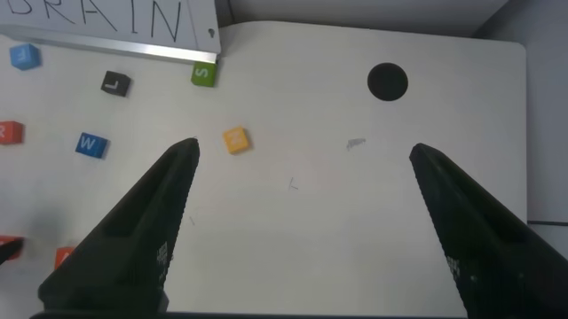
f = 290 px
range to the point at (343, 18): 0.45 metres
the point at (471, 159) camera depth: 0.40 metres
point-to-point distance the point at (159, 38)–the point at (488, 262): 0.45 metres
